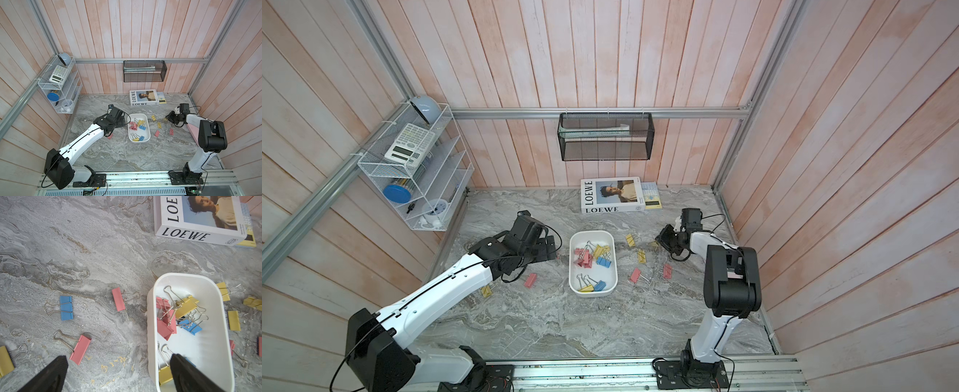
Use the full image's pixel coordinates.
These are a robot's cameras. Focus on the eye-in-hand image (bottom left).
What distance is the white storage box seen at (151, 331) from the robot's fingertips? Measure in inches.
5.9

